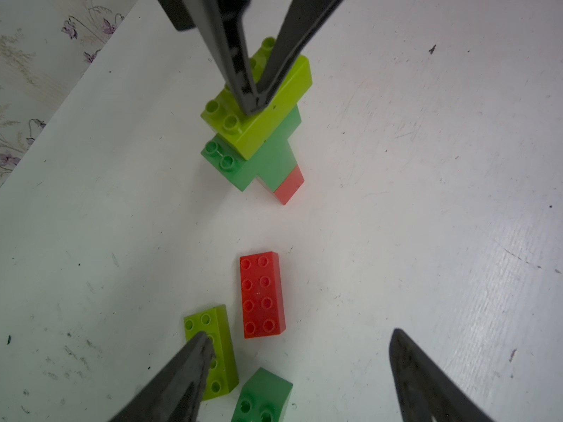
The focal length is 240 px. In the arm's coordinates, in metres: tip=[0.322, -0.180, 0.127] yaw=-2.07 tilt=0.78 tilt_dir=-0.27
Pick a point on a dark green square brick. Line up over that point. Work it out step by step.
Dark green square brick: pixel (263, 399)
Going straight down, the gripper lands at: (331, 309)
Gap right in the image: about -0.046 m
Gap up in the image: about -0.053 m
Image right, in the arm's axes = (cos(yaw), sin(yaw)) = (cos(-2.07), sin(-2.07)) = (-0.479, -0.878)
Image up, in the arm's axes = (-sin(yaw), cos(yaw)) = (0.878, -0.479)
Move = gap right * image right + gap up * image up = -0.046 * (-0.479, -0.878) + (-0.053) * (0.878, -0.479) = (-0.025, 0.066) m
Goal = tip + move = (0.322, -0.180) + (-0.025, 0.066) = (0.297, -0.114) m
Distance to move = sqrt((-0.025)^2 + 0.066^2) = 0.071 m
Already lined up (within 0.02 m)? 0.071 >= 0.02, so no
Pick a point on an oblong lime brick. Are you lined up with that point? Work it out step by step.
Oblong lime brick: pixel (268, 122)
Going straight down, the gripper lands at: (331, 309)
Gap right in the image: about -0.022 m
Gap up in the image: about 0.103 m
Image right, in the arm's axes = (cos(yaw), sin(yaw)) = (cos(-2.07), sin(-2.07)) = (-0.479, -0.878)
Image up, in the arm's axes = (-sin(yaw), cos(yaw)) = (0.878, -0.479)
Move = gap right * image right + gap up * image up = -0.022 * (-0.479, -0.878) + 0.103 * (0.878, -0.479) = (0.101, -0.030) m
Goal = tip + move = (0.322, -0.180) + (0.101, -0.030) = (0.423, -0.210) m
Distance to move = sqrt(0.101^2 + (-0.030)^2) = 0.105 m
Lined up (within 0.02 m)? 0.105 >= 0.02, so no
